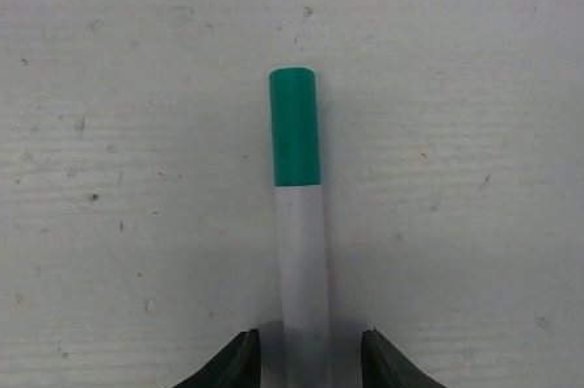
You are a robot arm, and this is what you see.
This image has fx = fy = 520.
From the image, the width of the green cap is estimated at 1.2 centimetres.
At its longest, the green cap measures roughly 3.1 centimetres.
